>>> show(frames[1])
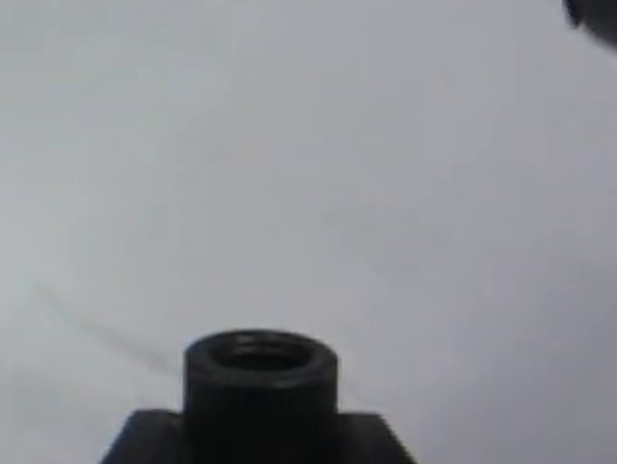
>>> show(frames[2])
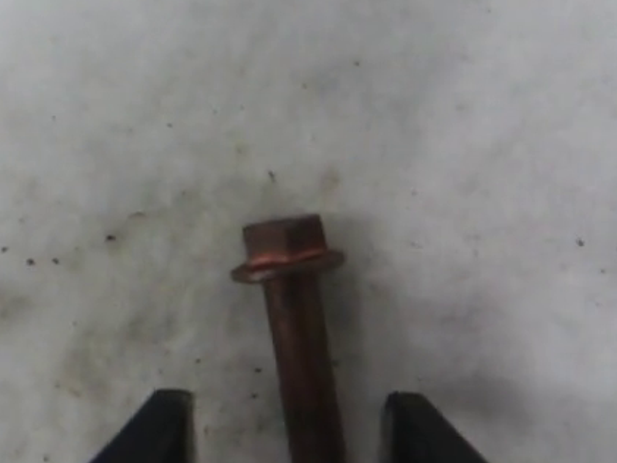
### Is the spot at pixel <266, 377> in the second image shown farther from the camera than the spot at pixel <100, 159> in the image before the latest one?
no

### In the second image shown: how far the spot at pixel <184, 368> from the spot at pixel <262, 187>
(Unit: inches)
around 1.5 inches

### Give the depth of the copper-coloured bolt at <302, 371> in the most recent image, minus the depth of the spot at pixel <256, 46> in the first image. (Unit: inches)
-21.4 inches

